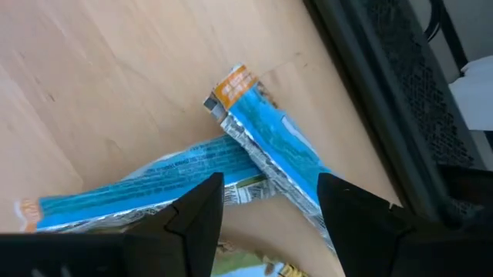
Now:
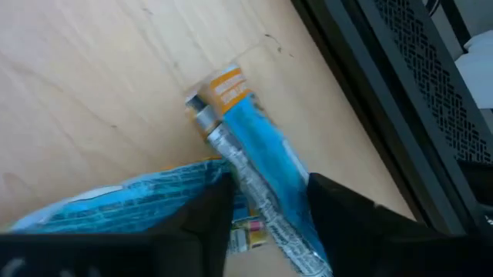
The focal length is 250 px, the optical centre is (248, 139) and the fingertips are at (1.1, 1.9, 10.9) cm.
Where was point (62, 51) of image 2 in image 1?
[151, 52]
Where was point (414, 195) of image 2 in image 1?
[400, 182]
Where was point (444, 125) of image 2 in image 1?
[436, 141]
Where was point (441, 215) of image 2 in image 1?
[420, 200]
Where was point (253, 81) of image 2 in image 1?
[285, 87]
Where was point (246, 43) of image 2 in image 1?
[282, 59]
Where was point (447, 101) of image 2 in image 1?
[440, 119]
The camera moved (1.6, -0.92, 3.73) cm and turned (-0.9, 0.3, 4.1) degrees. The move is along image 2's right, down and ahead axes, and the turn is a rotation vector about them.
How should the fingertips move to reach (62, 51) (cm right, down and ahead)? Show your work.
In image 1: (151, 52)
Lens distortion: small
With the camera's turn undone = (151, 52) rotated by (0.9, -0.3, -4.1) degrees = (143, 55)
Shift in x = 143 - 62 = 81 px
Pixels from centre = 143 - 248 = -105 px
Depth = (focal length * move right - pixels from centre * move ahead) / shift = (250 * 1.6 - (-105) * 3.73) / 81 = (400 - (-391.65)) / 81 = 791.65 / 81 = 9.8 cm
Right of the camera = (x - centre x) * depth / focal length = (62 - 248) * 9.8 / 250 = -7.3 cm
Down from the camera = (y - centre y) * depth / focal length = (51 - 139) * 9.8 / 250 = -3.4 cm
Offset = (right, down, depth) - fingertips = (-7.3, -3.4, 9.8) - (1.1, 1.9, 10.9) = (-8.4, -5.3, -1.1) cm
Between the fingers? no
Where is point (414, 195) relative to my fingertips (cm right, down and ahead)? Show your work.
In image 1: (400, 182)
Lens distortion: small
With the camera's turn undone = (400, 182) rotated by (0.9, -0.3, -4.1) degrees = (400, 167)
Shift in y = 167 - 195 = -28 px
Pixels from centre = 167 - 139 = 28 px
Depth = (focal length * move down - pixels from centre * move ahead) / shift = (250 * (-0.92) - 28 * 3.73) / (-28) = (-230 - 104.44) / (-28) = -334.44 / (-28) = 11.9 cm
Right of the camera = (x - centre x) * depth / focal length = (414 - 248) * 11.9 / 250 = 7.9 cm
Down from the camera = (y - centre y) * depth / focal length = (195 - 139) * 11.9 / 250 = 2.7 cm
Offset = (right, down, depth) - fingertips = (7.9, 2.7, 11.9) - (1.1, 1.9, 10.9) = (6.8, 0.8, 1.0) cm
Between the fingers? no
